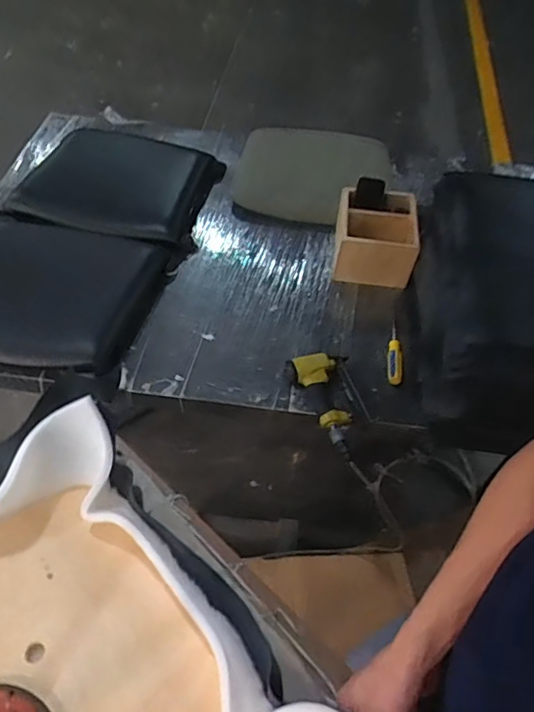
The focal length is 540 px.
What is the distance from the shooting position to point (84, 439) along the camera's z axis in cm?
64.7

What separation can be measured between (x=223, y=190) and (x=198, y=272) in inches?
17.52

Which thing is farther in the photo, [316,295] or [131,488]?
[316,295]

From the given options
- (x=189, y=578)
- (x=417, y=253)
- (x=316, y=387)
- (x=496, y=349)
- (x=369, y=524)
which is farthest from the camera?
(x=369, y=524)

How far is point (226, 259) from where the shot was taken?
1.455m

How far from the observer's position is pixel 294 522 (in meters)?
1.717

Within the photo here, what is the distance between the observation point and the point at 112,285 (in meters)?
1.334

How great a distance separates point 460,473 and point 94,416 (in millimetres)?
1597

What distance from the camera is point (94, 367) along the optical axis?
116.4 cm

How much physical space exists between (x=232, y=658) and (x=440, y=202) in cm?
110.9

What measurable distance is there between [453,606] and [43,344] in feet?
3.440

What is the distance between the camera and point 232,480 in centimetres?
196.4

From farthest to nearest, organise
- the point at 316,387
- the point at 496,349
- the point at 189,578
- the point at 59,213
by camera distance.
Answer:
the point at 59,213 > the point at 316,387 > the point at 496,349 > the point at 189,578

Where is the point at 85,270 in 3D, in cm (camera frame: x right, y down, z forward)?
(-44.6, -20.9, 133.2)

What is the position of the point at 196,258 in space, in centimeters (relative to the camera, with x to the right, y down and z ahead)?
(-18.5, -25.8, 143.7)

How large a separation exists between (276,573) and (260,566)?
1.77 inches

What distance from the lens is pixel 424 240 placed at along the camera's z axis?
4.274ft

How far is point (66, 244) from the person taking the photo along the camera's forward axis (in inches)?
54.29

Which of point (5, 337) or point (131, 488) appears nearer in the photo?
point (131, 488)

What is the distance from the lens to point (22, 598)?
584 mm

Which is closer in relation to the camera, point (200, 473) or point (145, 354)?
point (145, 354)

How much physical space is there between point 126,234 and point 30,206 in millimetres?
299

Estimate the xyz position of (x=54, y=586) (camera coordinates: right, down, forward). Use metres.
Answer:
(-0.232, 0.252, 0.594)
